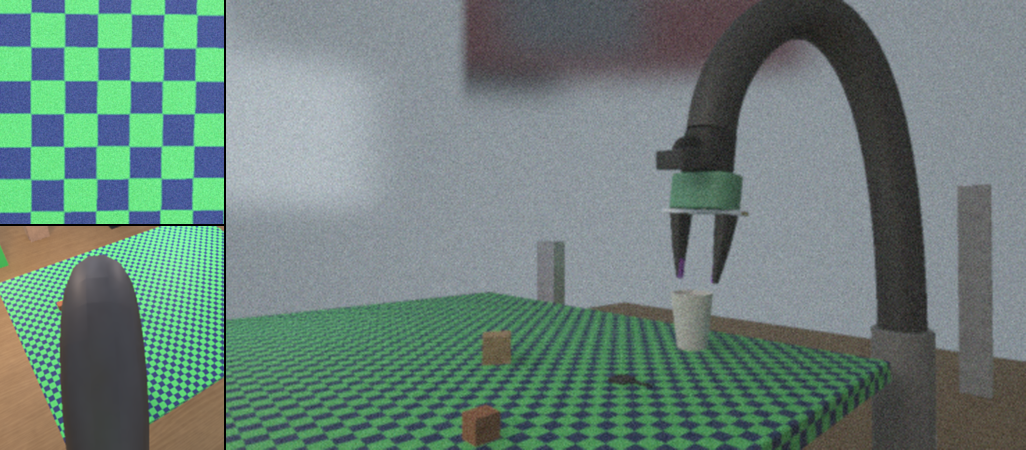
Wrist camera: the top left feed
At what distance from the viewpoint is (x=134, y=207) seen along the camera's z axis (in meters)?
0.26

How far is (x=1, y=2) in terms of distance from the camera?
24.1 centimetres

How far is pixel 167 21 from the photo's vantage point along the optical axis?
0.26 meters

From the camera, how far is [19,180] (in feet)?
0.82

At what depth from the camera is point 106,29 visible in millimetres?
251

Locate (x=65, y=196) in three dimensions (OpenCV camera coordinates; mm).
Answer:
(-25, 46, 255)

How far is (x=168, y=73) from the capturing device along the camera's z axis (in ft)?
0.85

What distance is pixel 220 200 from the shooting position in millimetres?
270

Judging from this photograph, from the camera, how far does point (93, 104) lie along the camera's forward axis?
25.4 cm

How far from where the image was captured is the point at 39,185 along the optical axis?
0.25m
